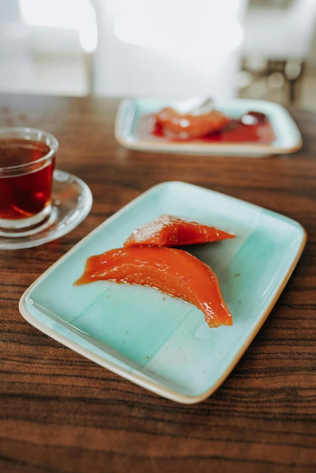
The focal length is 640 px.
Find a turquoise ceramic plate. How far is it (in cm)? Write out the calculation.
Location: (165, 319)
Endpoints: (51, 336), (303, 244)
Size in pixels = sqrt((303 - 51)^2 + (336 - 244)^2) = 268 px
Physical size: about 17.1 cm
Depth = focal length * physical size / size in pixels = 640 * 17.1 / 268 = 40.8 cm
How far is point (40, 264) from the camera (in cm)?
45.3
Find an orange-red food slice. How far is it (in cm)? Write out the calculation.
Location: (162, 276)
Endpoints: (89, 257), (220, 295)
Size in pixels = sqrt((220 - 89)^2 + (295 - 257)^2) = 136 px
Physical size: about 8.9 cm
Depth = focal length * physical size / size in pixels = 640 * 8.9 / 136 = 41.9 cm
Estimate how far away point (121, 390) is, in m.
0.362
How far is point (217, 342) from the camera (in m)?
0.383
